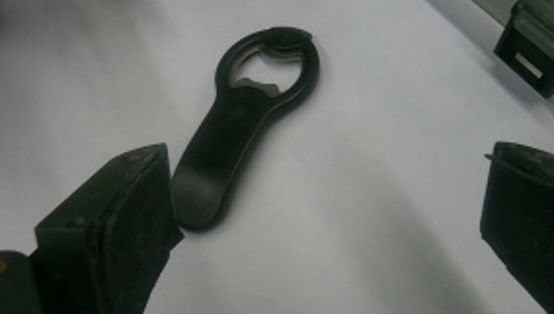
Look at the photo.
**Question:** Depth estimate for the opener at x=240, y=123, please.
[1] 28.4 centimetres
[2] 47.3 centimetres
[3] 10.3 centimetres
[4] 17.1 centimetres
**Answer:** [4] 17.1 centimetres

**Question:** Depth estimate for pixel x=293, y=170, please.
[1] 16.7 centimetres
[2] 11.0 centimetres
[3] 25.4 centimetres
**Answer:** [1] 16.7 centimetres

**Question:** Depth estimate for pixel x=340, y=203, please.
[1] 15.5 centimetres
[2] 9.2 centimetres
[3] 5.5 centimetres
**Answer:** [1] 15.5 centimetres

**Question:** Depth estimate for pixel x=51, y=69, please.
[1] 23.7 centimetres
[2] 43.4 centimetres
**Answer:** [1] 23.7 centimetres

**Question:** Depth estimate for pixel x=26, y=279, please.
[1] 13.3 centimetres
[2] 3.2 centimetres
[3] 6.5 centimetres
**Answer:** [3] 6.5 centimetres

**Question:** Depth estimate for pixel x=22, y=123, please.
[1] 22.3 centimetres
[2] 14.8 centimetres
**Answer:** [1] 22.3 centimetres

